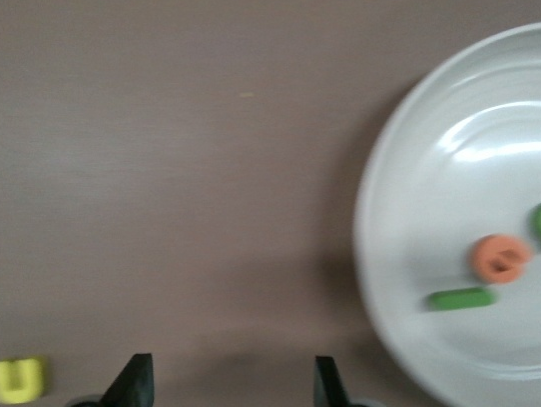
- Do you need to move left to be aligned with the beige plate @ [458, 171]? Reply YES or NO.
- NO.
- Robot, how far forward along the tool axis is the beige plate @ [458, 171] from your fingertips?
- Looks like 5.0 centimetres.
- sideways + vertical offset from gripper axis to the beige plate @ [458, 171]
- Go 11.6 centimetres to the right and 8.7 centimetres up.
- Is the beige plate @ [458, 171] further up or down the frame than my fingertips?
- In the frame, the beige plate @ [458, 171] appears further up.
